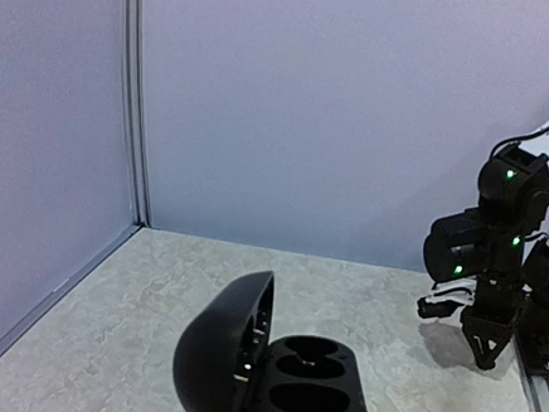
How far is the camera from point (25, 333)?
548 mm

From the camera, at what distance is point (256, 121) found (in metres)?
0.787

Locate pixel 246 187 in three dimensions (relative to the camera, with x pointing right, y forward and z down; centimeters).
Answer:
(-5.6, 84.4, -3.7)

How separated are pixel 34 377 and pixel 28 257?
206mm

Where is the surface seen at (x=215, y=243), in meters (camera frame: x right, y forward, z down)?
(-0.113, 0.816, 0.072)

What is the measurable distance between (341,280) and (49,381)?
1.585 ft

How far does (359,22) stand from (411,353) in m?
0.531

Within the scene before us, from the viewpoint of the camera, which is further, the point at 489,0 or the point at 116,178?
the point at 116,178

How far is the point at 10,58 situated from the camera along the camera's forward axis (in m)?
0.505

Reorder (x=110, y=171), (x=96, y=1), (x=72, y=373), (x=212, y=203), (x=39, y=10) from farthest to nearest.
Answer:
(x=212, y=203), (x=110, y=171), (x=96, y=1), (x=39, y=10), (x=72, y=373)

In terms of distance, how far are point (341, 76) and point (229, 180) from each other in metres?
0.300

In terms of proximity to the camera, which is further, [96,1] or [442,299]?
[96,1]

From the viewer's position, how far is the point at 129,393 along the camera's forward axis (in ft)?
1.517

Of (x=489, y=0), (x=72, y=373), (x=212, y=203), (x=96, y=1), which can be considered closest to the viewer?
(x=72, y=373)

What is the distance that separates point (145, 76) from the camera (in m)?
0.812

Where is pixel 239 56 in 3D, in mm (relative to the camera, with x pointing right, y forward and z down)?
(-65, 748, -273)

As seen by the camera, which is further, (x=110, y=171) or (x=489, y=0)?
(x=110, y=171)

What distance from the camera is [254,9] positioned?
2.323 ft

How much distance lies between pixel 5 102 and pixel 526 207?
2.197 ft

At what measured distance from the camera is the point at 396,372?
509 mm

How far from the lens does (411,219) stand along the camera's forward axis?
0.778 m

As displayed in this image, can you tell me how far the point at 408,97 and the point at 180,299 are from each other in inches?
19.82

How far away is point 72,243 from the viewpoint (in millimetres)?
710
